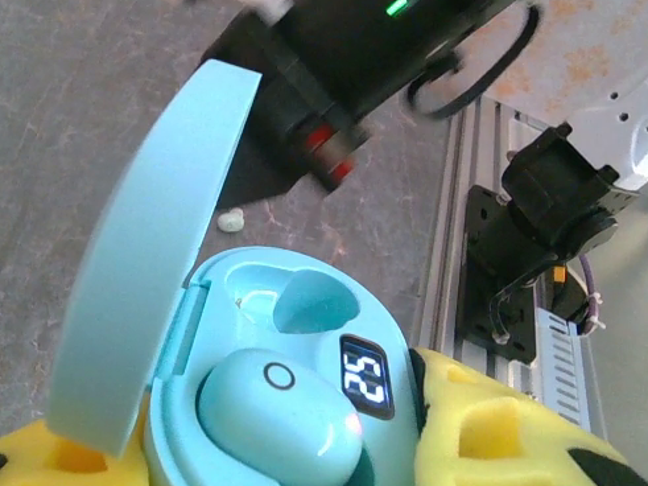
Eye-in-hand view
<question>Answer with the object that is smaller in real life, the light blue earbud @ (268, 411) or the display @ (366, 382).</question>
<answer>the display</answer>
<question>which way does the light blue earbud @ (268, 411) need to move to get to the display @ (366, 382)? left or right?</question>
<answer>right</answer>
